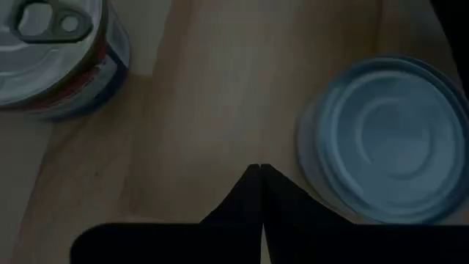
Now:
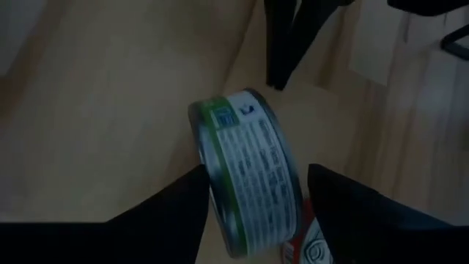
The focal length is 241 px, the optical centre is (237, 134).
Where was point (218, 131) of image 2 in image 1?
moved
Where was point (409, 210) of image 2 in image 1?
on the gripper
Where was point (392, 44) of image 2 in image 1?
out of view
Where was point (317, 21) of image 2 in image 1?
moved
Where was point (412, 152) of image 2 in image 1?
out of view
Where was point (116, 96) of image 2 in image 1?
[263, 80]
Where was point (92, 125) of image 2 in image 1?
[246, 117]
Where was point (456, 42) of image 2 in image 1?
out of view
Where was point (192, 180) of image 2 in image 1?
on the gripper
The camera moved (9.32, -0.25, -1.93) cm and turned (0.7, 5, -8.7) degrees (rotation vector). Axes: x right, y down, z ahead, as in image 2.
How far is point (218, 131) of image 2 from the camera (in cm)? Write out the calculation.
In image 1: it moved, so can't triangulate
Depth ≈ 9.9 cm
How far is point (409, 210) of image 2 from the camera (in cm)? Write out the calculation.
In image 1: it moves with the camera, so can't triangulate
Depth ≈ 6.5 cm
